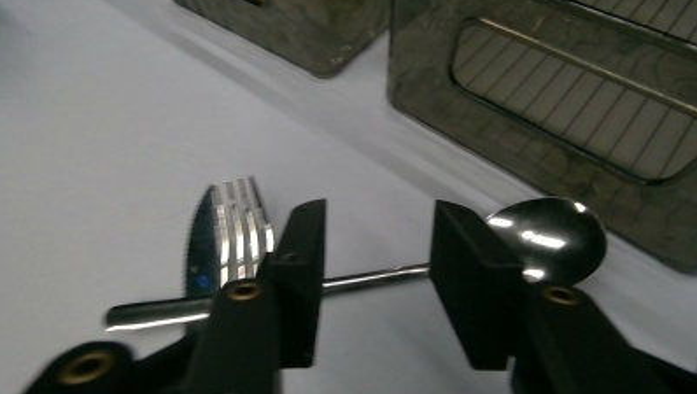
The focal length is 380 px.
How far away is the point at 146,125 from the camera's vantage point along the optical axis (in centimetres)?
20.0

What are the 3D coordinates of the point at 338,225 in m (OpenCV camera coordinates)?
(-0.004, 0.012, 0.163)

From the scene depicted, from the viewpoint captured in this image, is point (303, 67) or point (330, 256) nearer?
point (330, 256)

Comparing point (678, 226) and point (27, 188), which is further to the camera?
point (27, 188)

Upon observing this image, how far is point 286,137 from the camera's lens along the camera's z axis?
189 mm

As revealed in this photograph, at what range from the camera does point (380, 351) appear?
13.3 cm

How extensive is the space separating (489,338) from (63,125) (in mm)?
236

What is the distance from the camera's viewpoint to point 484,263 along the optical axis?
0.073 meters

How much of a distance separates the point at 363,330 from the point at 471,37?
112 millimetres

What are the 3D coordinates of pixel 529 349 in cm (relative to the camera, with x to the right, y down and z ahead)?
(2.9, 2.4, 6.1)

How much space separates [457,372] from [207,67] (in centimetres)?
20.2

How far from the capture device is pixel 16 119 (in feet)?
0.690

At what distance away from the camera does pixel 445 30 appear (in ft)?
0.464

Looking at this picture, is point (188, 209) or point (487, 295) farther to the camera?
point (188, 209)

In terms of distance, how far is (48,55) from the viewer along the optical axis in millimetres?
240

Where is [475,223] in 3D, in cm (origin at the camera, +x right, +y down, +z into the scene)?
(3.0, 0.6, 9.0)

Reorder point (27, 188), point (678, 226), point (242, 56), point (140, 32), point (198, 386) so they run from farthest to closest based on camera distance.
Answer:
point (140, 32) → point (242, 56) → point (27, 188) → point (678, 226) → point (198, 386)

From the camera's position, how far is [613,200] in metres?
0.141

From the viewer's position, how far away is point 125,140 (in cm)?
19.6

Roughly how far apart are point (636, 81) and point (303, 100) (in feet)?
0.465

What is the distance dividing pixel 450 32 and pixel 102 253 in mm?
169

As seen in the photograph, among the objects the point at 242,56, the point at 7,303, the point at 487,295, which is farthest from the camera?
the point at 242,56

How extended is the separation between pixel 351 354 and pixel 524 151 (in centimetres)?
10.3
